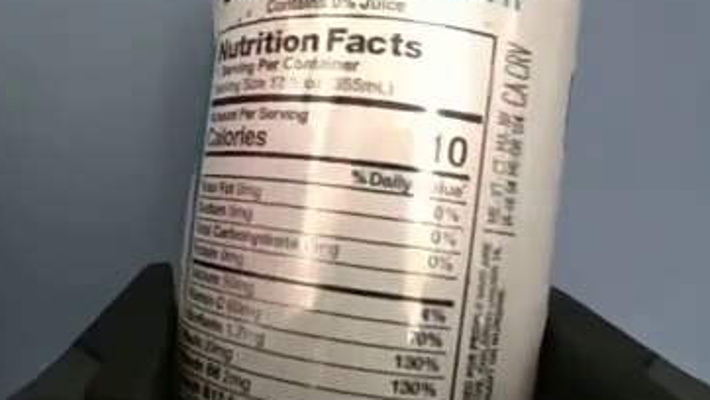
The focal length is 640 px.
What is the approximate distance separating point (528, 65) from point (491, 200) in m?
0.02

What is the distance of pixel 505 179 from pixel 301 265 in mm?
26

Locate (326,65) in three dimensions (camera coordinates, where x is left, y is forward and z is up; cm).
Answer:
(0.3, 7.1, 1.5)

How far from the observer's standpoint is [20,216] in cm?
11.5

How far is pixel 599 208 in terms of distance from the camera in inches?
5.73

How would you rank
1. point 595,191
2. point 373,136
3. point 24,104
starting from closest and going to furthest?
point 373,136 → point 24,104 → point 595,191

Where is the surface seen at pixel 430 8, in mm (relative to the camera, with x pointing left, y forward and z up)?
(-8, 72, 21)

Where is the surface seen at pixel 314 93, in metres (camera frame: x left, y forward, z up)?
(0.005, 0.071, 0.012)

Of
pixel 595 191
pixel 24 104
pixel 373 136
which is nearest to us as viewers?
pixel 373 136

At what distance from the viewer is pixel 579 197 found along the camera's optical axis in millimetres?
144

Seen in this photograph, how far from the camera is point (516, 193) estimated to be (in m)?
0.08

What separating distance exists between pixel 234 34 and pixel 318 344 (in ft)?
0.13

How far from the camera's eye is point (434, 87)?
0.235 feet

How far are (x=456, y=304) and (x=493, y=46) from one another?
1.16 inches

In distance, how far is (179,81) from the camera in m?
0.12

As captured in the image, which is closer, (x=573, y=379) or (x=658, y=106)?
(x=573, y=379)

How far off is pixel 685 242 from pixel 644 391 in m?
0.09

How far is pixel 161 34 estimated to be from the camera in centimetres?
12.5

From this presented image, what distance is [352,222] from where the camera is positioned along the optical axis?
0.229ft

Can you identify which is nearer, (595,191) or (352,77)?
(352,77)

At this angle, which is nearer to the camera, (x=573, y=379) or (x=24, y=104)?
(x=573, y=379)

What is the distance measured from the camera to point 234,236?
2.89 inches

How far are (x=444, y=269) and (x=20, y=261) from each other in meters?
0.09
